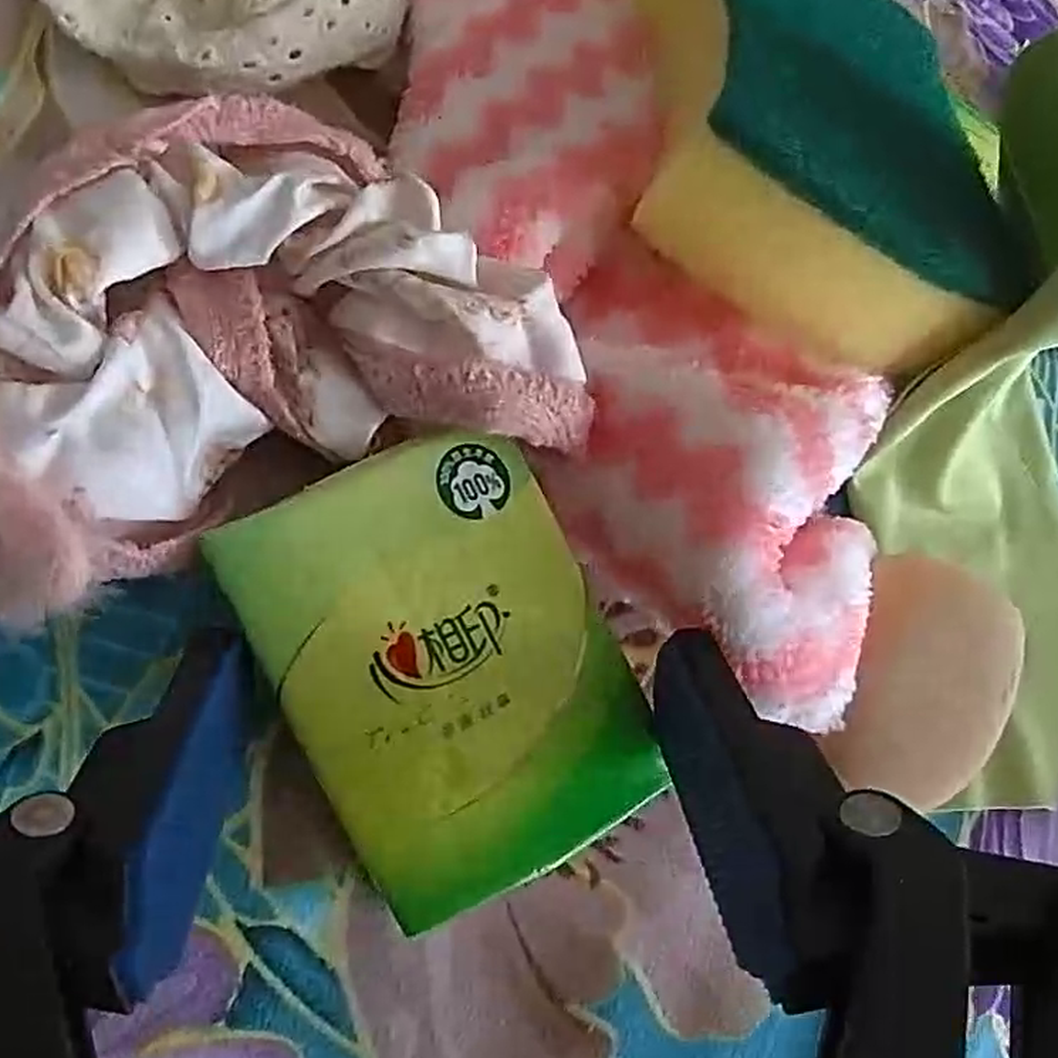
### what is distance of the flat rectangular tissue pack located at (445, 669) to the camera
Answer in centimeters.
11 centimeters.

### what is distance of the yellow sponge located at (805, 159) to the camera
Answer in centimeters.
11 centimeters.

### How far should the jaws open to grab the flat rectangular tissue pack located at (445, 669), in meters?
0.04 meters.

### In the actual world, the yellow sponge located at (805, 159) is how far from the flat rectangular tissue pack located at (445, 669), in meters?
0.09 meters.

